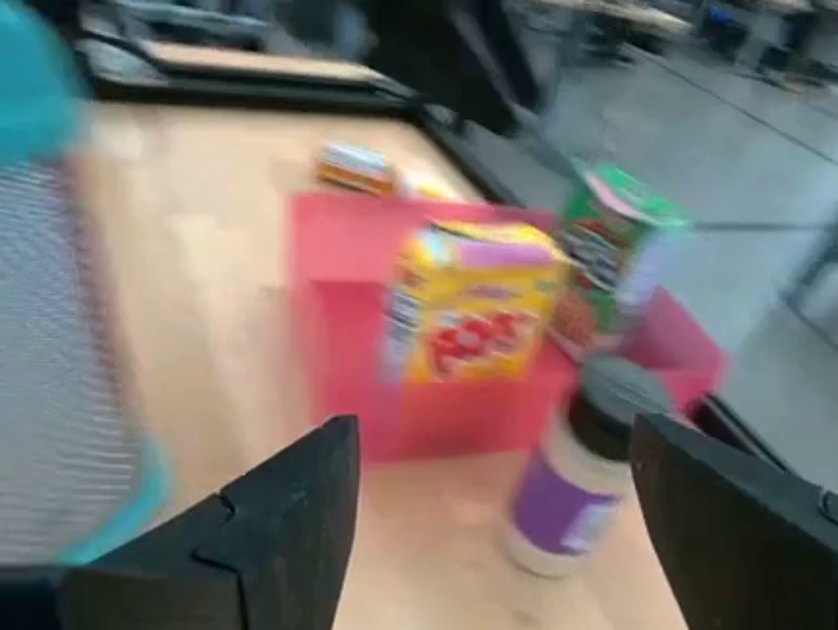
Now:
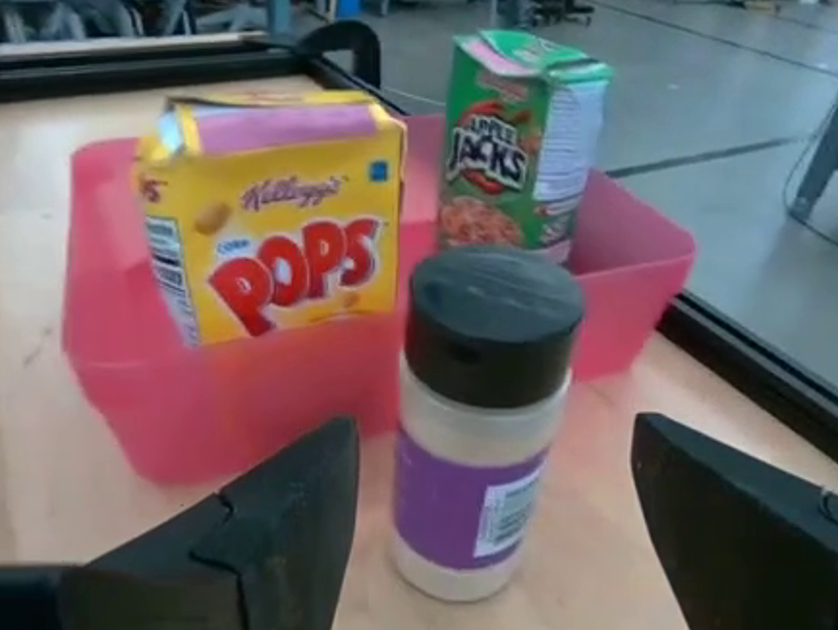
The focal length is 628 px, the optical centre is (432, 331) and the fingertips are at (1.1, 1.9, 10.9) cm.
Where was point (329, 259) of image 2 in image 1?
[498, 336]
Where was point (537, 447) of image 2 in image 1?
[623, 487]
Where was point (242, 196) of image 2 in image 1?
[463, 292]
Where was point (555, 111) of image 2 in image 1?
[645, 245]
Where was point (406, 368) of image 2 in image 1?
[562, 423]
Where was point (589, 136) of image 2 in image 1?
[666, 267]
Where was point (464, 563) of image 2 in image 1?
[551, 548]
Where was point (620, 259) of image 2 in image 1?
[671, 362]
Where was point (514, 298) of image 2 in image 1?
[630, 397]
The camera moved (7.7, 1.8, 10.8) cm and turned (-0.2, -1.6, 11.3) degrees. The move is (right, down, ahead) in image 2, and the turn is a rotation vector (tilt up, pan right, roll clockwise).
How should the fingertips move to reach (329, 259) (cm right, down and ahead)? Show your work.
Match in image 1: (498, 336)
Lens distortion: small
Without the rotation = (498, 336) rotated by (0.2, 1.6, -11.3) degrees = (515, 319)
Shift in x = 515 - 329 = 186 px
Pixels from centre = 515 - 432 = 83 px
Depth = (focal length × move right - pixels from centre × move ahead) / shift = (628 × 7.7 - 83 × 10.8) / 186 = (4835.6 - 896.4) / 186 = 3939.2 / 186 = 21.2 cm
Right of the camera = (x - centre x) × depth / focal length = (329 - 432) × 21.2 / 628 = -3.5 cm
Down from the camera = (y - centre y) × depth / focal length = (259 - 331) × 21.2 / 628 = -2.4 cm
Offset = (right, down, depth) - fingertips = (-3.5, -2.4, 21.2) - (1.1, 1.9, 10.9) = (-4.6, -4.3, 10.3) cm
If I closed now, would that point be between the fingertips? no
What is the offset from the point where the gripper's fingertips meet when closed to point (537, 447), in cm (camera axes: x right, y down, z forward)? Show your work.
Match in image 1: (623, 487)
Lens distortion: small
Without the rotation = (623, 487) rotated by (0.2, 1.6, -11.3) degrees = (669, 444)
Shift in x = 669 - 537 = 132 px
Pixels from centre = 669 - 432 = 237 px
Depth = (focal length × move right - pixels from centre × move ahead) / shift = (628 × 7.7 - 237 × 10.8) / 132 = (4835.6 - 2559.6) / 132 = 2276 / 132 = 17.2 cm
Right of the camera = (x - centre x) × depth / focal length = (537 - 432) × 17.2 / 628 = 2.9 cm
Down from the camera = (y - centre y) × depth / focal length = (447 - 331) × 17.2 / 628 = 3.2 cm
Offset = (right, down, depth) - fingertips = (2.9, 3.2, 17.2) - (1.1, 1.9, 10.9) = (1.8, 1.3, 6.3) cm
If I closed now, would that point be between the fingertips? no
